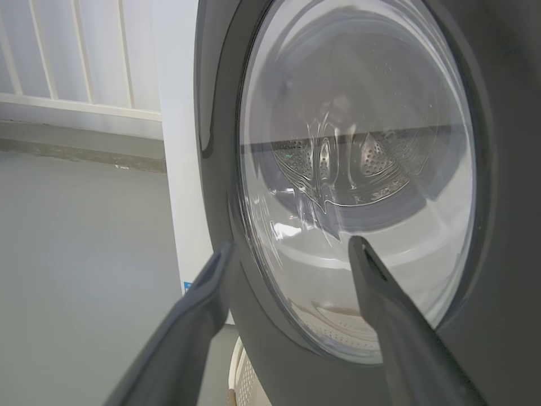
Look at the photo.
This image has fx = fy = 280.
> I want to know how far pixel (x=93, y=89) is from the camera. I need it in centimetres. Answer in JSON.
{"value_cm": 122.8}
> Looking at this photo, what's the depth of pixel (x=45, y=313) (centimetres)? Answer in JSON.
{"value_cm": 63.3}
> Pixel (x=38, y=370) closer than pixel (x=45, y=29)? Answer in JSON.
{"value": true}
